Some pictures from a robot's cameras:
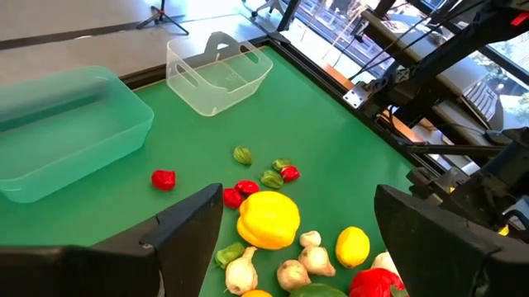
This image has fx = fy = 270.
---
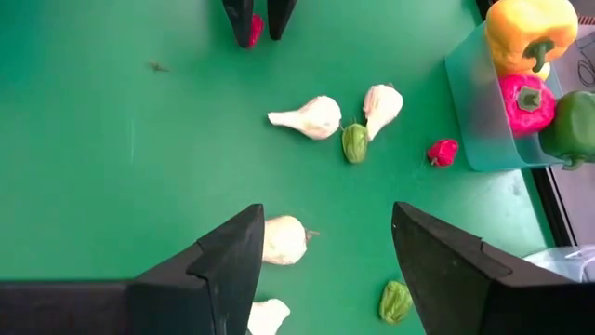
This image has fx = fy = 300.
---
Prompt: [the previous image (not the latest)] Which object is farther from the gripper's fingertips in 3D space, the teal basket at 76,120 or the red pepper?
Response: the teal basket

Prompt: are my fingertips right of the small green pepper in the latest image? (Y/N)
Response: N

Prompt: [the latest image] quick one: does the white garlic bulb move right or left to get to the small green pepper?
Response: right

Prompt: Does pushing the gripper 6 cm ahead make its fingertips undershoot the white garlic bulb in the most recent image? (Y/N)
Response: Y

